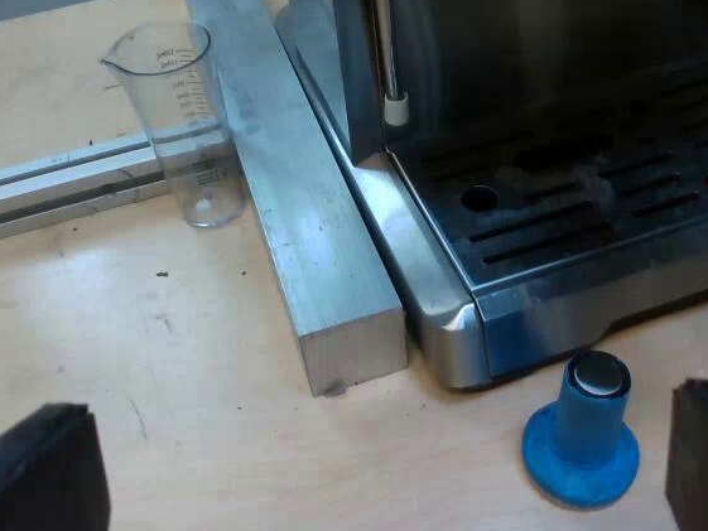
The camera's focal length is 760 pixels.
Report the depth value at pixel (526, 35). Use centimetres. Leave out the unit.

40.2

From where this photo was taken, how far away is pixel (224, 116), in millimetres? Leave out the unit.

438

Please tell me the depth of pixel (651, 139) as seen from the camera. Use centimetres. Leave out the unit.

40.7

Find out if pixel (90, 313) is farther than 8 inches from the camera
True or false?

true

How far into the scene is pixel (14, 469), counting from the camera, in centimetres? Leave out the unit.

9.4

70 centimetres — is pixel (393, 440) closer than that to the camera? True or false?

true

